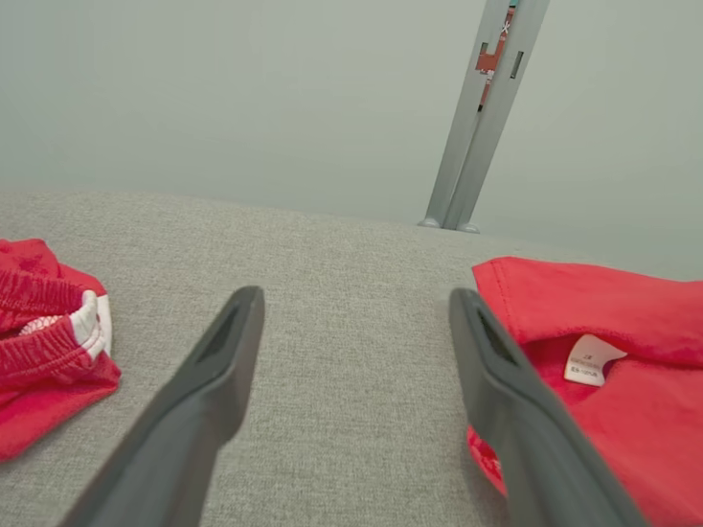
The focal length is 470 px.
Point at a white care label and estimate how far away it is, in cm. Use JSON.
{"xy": [595, 352], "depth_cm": 25.3}
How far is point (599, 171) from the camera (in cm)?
70.9
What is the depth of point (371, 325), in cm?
28.2
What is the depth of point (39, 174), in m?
0.683
